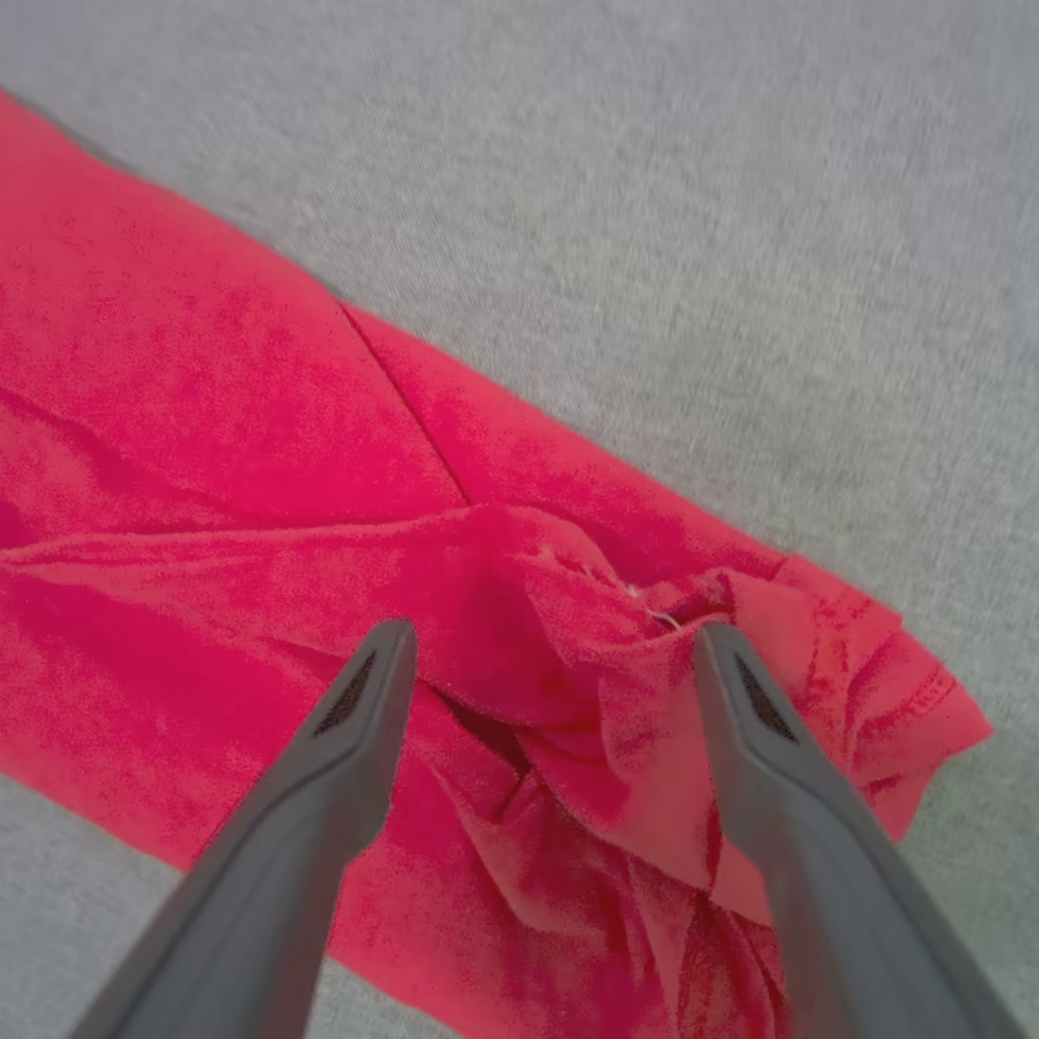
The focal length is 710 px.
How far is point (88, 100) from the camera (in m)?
0.20
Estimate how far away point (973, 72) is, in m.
0.18
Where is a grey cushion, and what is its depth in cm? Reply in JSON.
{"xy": [986, 276], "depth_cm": 16.8}
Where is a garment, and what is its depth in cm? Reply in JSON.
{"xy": [62, 474], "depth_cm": 15.7}
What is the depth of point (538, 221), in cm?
17.7
